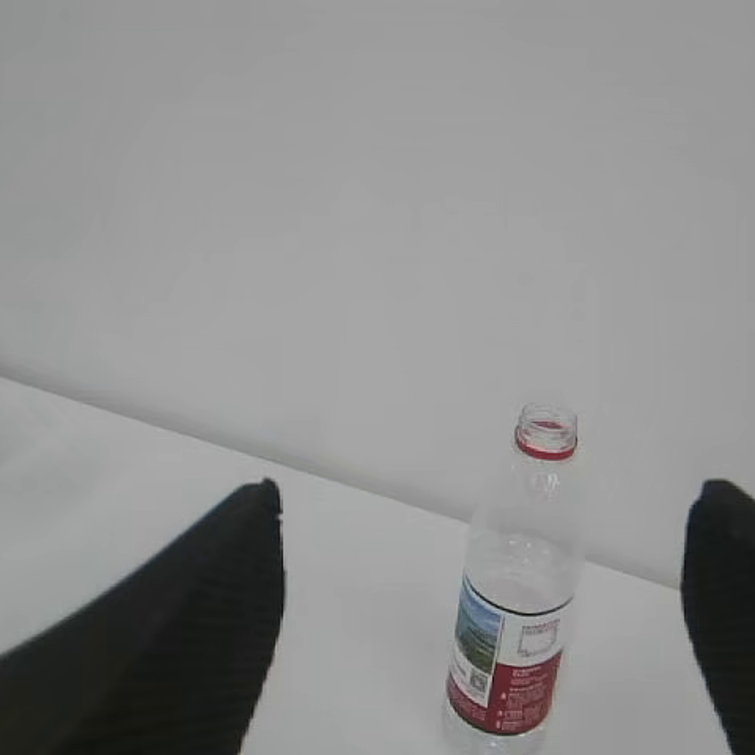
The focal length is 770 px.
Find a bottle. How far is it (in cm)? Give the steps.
Location: (516, 615)
Endpoints: (463, 573), (576, 590)
Size in the image = √((576 − 463)² + (590 − 573)²) = 114 px
Physical size ≈ 6.0 cm
Distance = focal length × physical size ÷ size in the image = 770 × 6.0 ÷ 114 = 40.5 cm
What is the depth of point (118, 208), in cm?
65.0
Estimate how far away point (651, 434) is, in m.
0.574
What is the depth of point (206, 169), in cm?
60.8
